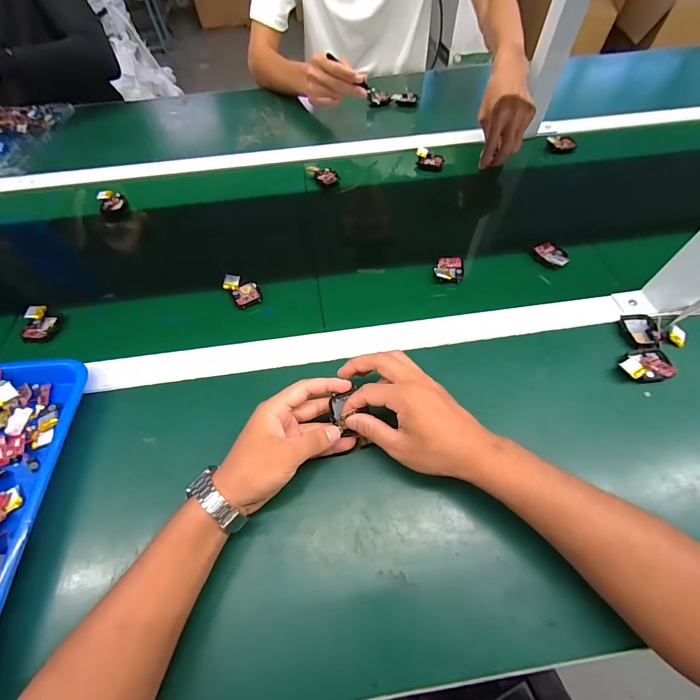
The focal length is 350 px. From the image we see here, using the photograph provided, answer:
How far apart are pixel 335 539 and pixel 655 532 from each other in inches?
9.73

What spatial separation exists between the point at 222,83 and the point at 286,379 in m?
2.40

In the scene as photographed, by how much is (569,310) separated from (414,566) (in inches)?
14.00

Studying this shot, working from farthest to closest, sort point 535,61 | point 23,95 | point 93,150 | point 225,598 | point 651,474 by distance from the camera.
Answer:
point 23,95 → point 93,150 → point 535,61 → point 651,474 → point 225,598

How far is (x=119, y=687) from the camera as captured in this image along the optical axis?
23.0 cm

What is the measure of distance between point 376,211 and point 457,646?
3.423 ft

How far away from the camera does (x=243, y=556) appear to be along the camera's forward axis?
1.007 feet

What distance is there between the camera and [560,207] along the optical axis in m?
0.69

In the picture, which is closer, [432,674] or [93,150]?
[432,674]

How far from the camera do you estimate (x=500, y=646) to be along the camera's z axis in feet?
0.93

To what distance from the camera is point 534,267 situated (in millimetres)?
507

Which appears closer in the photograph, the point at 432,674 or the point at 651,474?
the point at 432,674

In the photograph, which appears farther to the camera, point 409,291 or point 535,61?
point 535,61

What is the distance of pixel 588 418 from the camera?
0.36m

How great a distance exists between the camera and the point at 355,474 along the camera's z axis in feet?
1.13

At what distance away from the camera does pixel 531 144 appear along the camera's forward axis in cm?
65.5

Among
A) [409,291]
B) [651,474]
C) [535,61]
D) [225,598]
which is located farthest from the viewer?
[535,61]

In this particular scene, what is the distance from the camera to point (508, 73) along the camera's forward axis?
1.795 feet

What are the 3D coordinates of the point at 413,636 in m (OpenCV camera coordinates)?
(0.052, 0.232, 0.284)

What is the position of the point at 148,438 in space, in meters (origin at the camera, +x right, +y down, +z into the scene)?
(-0.212, 0.093, 0.368)

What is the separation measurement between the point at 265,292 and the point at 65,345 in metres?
0.27

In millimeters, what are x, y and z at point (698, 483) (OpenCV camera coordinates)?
(333, 128, 334)

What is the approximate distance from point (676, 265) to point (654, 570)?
0.35m
